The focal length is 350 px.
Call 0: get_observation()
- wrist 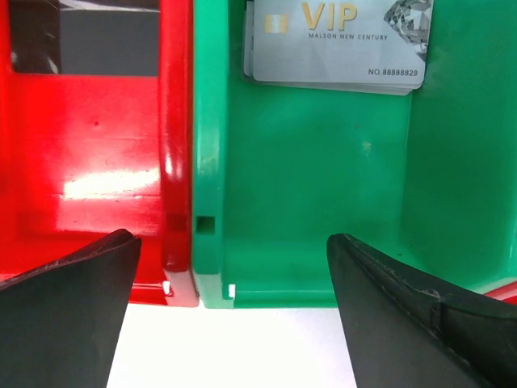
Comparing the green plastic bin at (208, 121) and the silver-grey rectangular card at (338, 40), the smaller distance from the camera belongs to the green plastic bin.
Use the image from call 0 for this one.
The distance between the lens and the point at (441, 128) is 6.6 in.
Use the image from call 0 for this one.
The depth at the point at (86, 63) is 7.0 in.
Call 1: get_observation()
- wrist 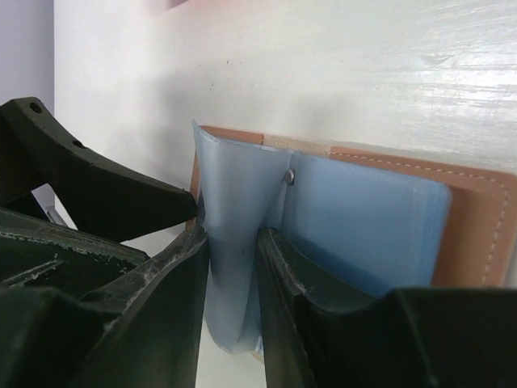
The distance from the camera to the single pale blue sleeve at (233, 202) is 5.0 in.
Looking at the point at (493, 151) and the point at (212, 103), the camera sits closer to the point at (493, 151).
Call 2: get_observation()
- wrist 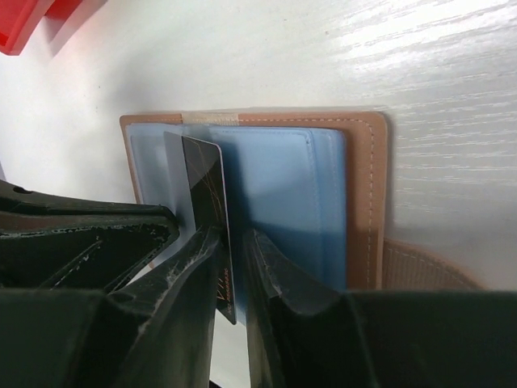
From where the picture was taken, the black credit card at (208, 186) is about 6.1 in away.
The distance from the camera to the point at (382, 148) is 4.2 in.
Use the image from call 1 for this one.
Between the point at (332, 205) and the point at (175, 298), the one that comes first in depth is the point at (175, 298).
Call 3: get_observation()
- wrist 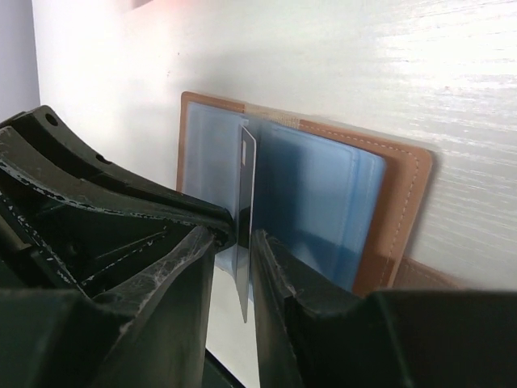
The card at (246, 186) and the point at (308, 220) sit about 1.6 in from each other.
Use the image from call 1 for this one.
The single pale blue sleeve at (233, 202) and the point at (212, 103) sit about 3.5 in from each other.
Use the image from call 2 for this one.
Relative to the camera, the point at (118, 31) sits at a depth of 7.6 in.
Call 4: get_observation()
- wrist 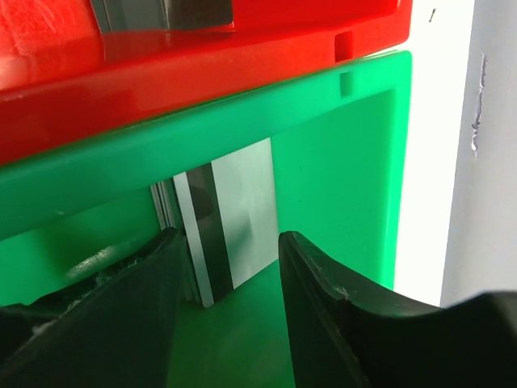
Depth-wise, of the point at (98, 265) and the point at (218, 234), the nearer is the point at (98, 265).
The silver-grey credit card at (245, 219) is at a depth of 6.7 in.
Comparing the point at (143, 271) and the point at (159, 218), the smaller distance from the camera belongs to the point at (143, 271).
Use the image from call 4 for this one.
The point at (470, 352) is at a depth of 1.5 in.
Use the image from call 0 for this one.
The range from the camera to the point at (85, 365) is 3.7 in.
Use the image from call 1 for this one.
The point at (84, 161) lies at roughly 7.4 in from the camera.
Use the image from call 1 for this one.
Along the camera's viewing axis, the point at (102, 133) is 13.8 in out.
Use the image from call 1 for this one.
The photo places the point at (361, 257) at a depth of 4.7 in.
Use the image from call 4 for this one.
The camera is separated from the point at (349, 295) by 3.1 in.
